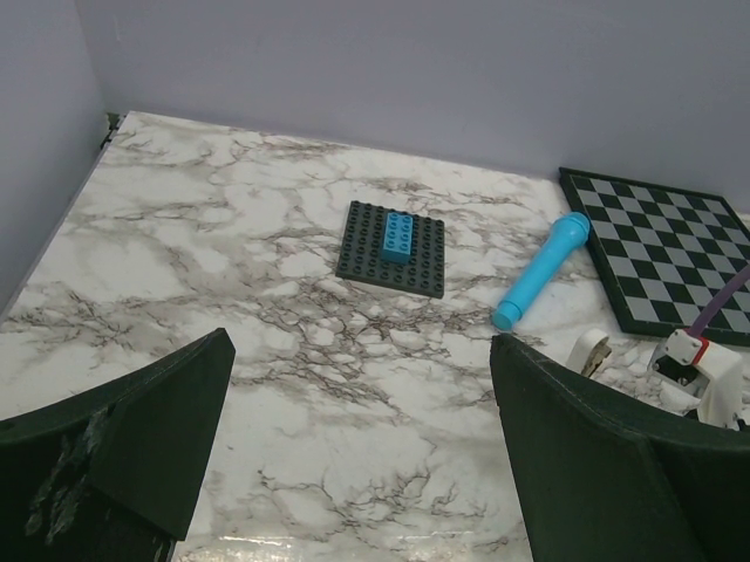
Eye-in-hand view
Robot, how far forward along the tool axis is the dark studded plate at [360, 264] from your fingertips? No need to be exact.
Approx. 28 cm

